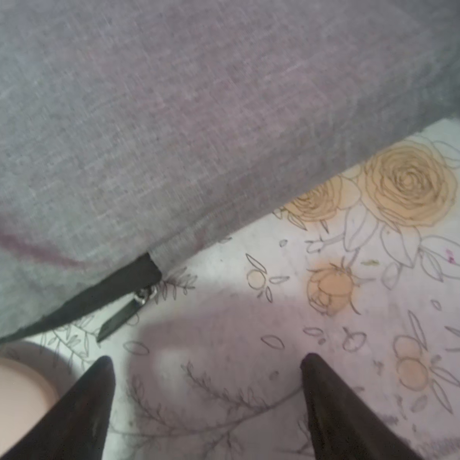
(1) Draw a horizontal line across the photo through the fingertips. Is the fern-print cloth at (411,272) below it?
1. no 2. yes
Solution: 1.
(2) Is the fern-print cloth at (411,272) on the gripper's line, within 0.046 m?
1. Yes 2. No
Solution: 2.
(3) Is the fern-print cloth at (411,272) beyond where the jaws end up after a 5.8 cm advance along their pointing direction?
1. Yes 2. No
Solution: 2.
